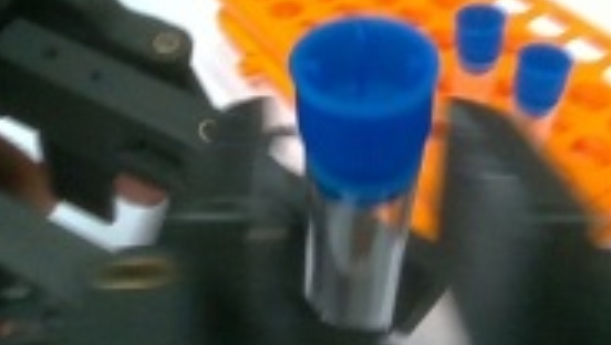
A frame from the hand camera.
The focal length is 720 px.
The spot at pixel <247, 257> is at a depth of 8.9 centimeters.
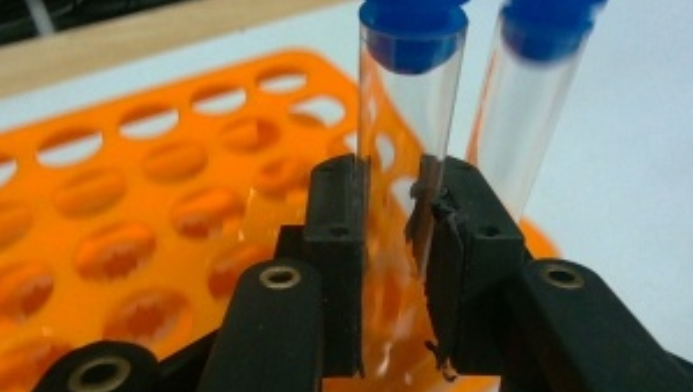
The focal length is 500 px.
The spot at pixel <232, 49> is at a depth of 27.3 centimeters.
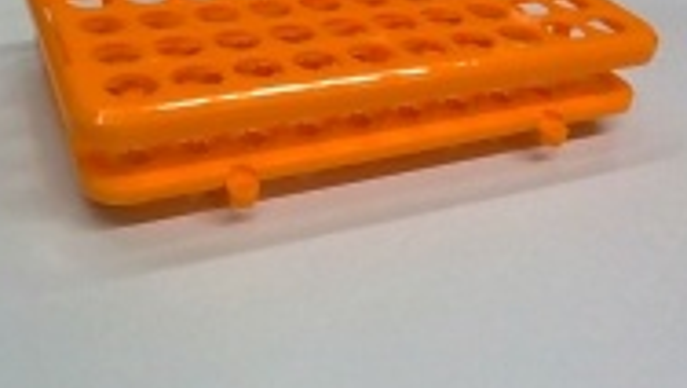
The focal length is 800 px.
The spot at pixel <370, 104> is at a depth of 28.8 centimeters.
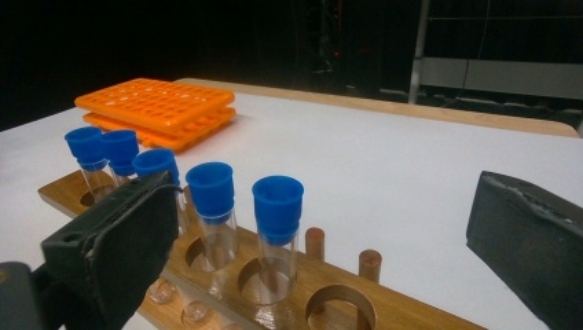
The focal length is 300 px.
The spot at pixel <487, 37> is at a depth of 158.4 centimeters.
